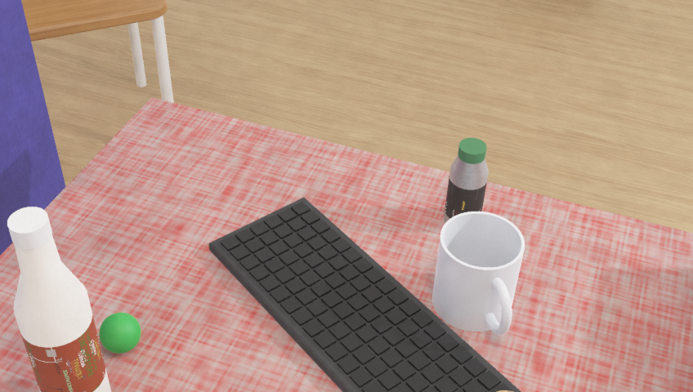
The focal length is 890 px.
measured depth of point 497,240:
0.93 m
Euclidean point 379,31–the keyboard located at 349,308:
2.06 m
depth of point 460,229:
0.92 m
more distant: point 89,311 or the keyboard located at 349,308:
the keyboard located at 349,308
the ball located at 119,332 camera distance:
0.85 m
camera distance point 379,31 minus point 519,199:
1.80 m
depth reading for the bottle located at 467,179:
0.97 m
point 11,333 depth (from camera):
0.89 m
